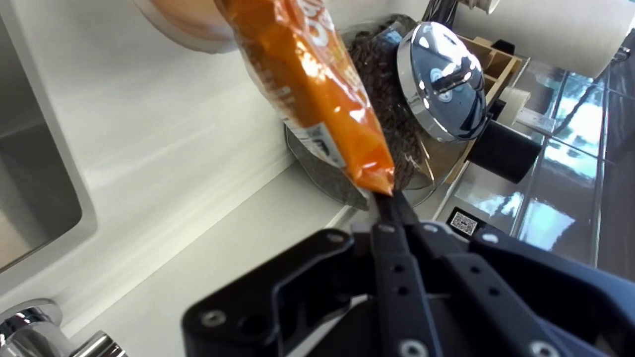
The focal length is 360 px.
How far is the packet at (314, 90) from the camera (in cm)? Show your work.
Real size ≈ 3.5 cm
Edge pixels: (277, 109), (355, 70)
Apparent size = √((355 - 277)² + (109 - 70)²) = 87 px
Distance from the camera = focal length × real size / apparent size = 360 × 3.5 / 87 = 14.5 cm
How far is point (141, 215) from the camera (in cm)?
31.7
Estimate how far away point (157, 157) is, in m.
0.30
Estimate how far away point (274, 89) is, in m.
0.14
